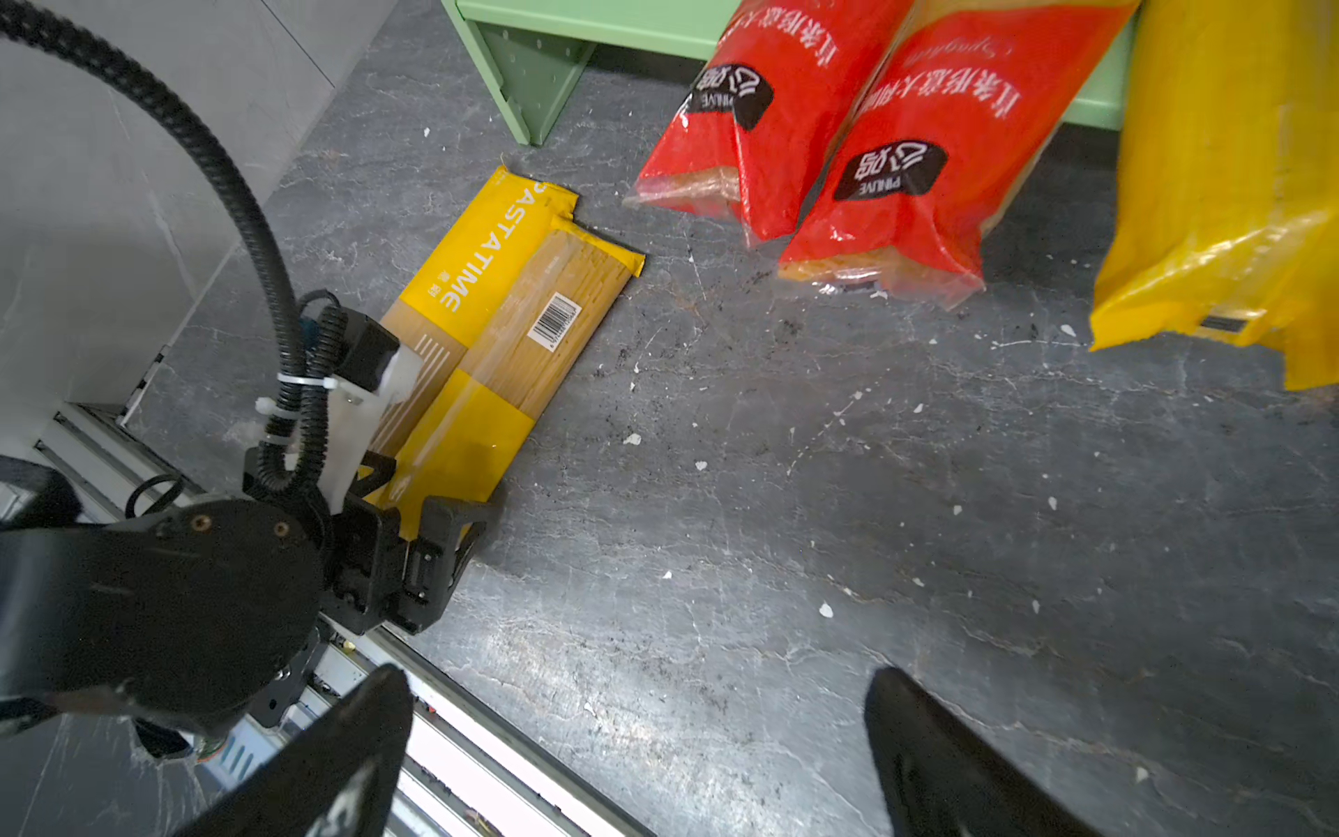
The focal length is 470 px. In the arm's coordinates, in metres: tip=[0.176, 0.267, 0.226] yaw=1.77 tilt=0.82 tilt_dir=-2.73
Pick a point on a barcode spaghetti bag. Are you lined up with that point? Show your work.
Barcode spaghetti bag: pixel (969, 97)
Going straight down, the gripper lands at: (720, 623)
Error right in the image ≈ 0.109 m
Error up in the image ≈ 0.176 m
Image right, in the arm's axes = (cos(yaw), sin(yaw)) = (cos(1.77), sin(1.77)) = (-0.198, 0.980)
Image up, in the arm's axes = (-sin(yaw), cos(yaw)) = (-0.980, -0.198)
Move = error right × image right + error up × image up = 0.109 × (-0.198, 0.980) + 0.176 × (-0.980, -0.198) = (-0.194, 0.072) m
Goal = tip + move = (0.176, 0.267) + (-0.194, 0.072) = (-0.018, 0.339) m
Length of the move = √((-0.194)² + 0.072²) = 0.207 m
Lined up (within 0.02 m)? 0.207 ≥ 0.02, so no
